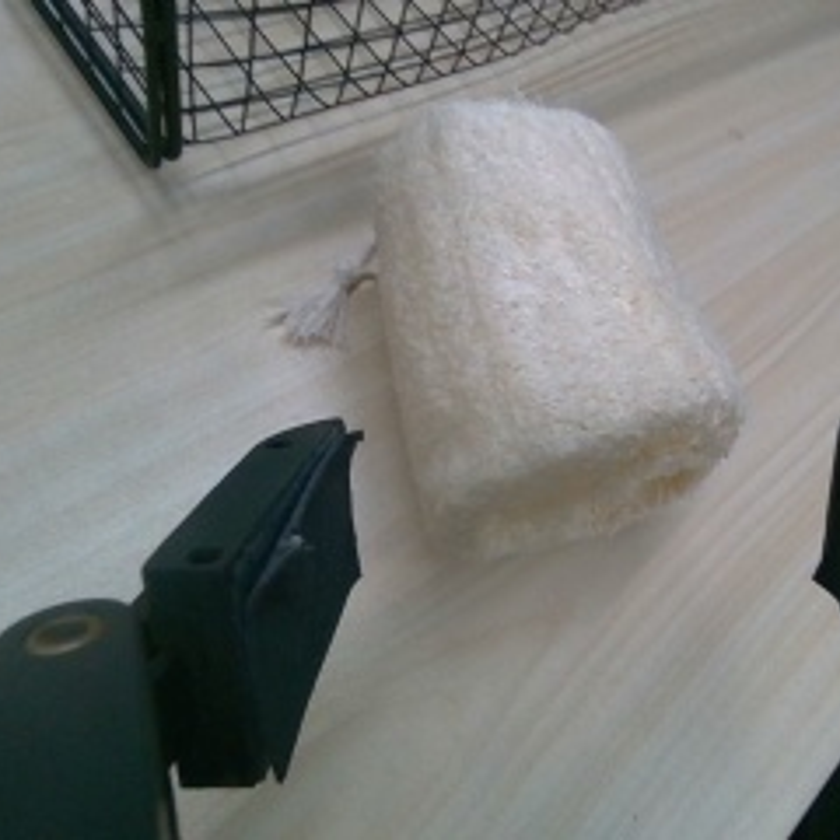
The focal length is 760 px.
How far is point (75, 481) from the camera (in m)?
0.146
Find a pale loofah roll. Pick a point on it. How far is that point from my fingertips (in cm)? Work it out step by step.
Where the fingertips would meet: at (583, 470), depth ~ 11.4 cm
Pale loofah roll: at (565, 390), depth ~ 12.1 cm
Forward = object depth - fingertip depth = 12.1 - 11.4 = 0.7 cm
Right of the fingertips ~ -0.2 cm
Down from the fingertips ~ -1.2 cm
Total distance = sqrt(forward**2 + right**2 + down**2) = sqrt(0.7**2 + (-0.2)**2 + (-1.2)**2) = 1.4 cm
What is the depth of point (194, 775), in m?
0.069
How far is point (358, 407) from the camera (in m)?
0.173
